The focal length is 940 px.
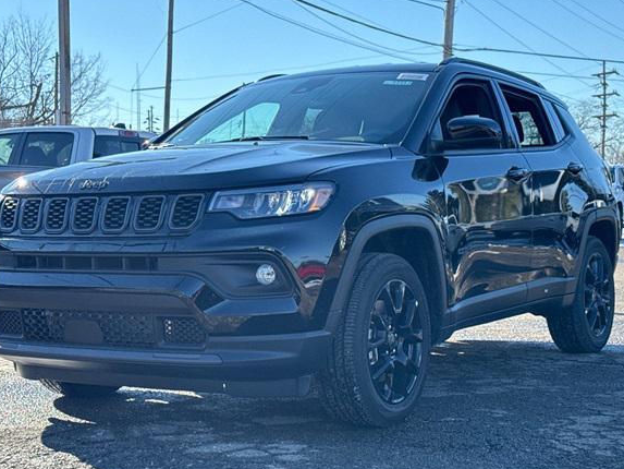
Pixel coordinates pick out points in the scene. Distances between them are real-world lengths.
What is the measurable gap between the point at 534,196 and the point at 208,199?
2.71m

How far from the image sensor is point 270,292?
3.89m

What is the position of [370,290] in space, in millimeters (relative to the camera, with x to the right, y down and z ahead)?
(266, 254, 4261)

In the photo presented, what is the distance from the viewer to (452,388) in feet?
18.4

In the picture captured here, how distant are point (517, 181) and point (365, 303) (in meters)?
1.95

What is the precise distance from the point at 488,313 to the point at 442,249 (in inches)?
31.6

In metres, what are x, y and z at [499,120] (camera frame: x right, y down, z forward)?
(1.19, -0.72, 6.00)

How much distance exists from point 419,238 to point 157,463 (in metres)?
1.76

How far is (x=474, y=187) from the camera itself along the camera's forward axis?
17.3ft

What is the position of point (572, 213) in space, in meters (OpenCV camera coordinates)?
(1.78, -0.15, 6.46)

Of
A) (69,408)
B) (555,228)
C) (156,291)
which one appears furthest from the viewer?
(555,228)

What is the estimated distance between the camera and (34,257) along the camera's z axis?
4223 millimetres

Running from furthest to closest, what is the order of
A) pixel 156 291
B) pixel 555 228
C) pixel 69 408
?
pixel 555 228, pixel 69 408, pixel 156 291

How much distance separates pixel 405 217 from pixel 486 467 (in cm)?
127

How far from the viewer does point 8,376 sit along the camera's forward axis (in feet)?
19.3

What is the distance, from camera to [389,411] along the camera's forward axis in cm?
440

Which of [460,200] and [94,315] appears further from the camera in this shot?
[460,200]

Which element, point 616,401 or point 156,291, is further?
point 616,401

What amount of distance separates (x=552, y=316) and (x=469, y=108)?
1.85m

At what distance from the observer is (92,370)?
4030 mm

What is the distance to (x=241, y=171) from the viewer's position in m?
4.01

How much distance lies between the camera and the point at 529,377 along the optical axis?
19.7 ft

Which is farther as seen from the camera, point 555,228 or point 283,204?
point 555,228
